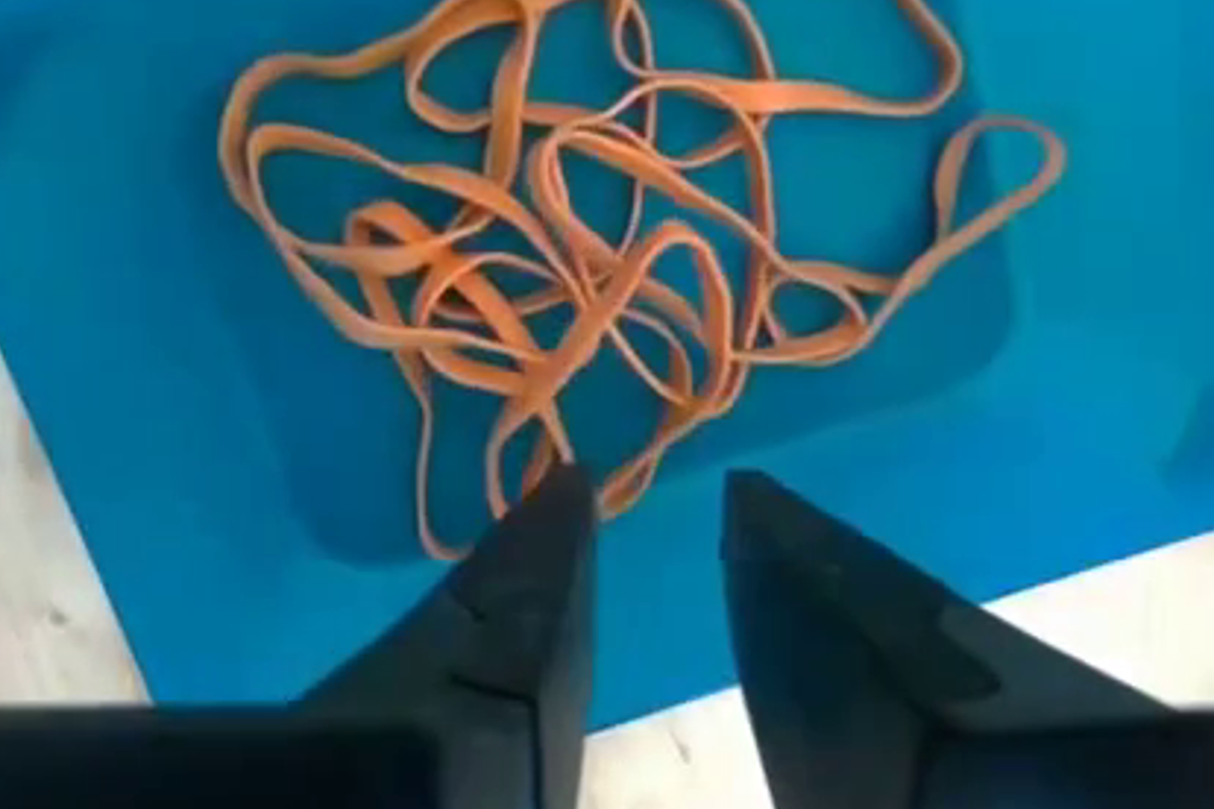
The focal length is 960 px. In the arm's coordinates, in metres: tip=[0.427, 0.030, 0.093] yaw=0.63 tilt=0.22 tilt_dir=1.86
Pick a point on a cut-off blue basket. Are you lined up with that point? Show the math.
Cut-off blue basket: pixel (1060, 423)
Going straight down, the gripper lands at: (591, 362)
Offset right in the picture: about 0.091 m
Offset up in the picture: about -0.009 m
Picture right, in the arm's axes = (cos(yaw), sin(yaw)) = (cos(0.63), sin(0.63)) = (0.808, 0.589)
Picture up, in the arm's axes = (-sin(yaw), cos(yaw)) = (-0.589, 0.808)
Move = offset right * picture right + offset up * picture up = 0.091 * (0.808, 0.589) + (-0.009) * (-0.589, 0.808) = (0.079, 0.046) m
Goal = tip + move = (0.427, 0.030) + (0.079, 0.046) = (0.506, 0.076) m
Length of the move = sqrt(0.079^2 + 0.046^2) = 0.091 m
Lined up (within 0.02 m)? 0.091 >= 0.02, so no
